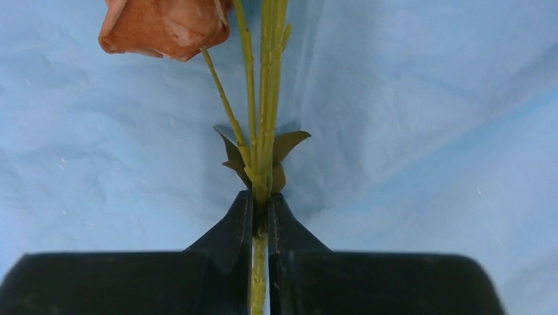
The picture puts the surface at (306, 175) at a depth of 5.7 inches.
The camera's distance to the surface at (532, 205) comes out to 5.7 inches.
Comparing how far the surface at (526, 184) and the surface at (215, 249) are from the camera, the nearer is the surface at (215, 249).
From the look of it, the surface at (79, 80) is 5.2 inches from the camera.
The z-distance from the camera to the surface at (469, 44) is 4.9 inches.
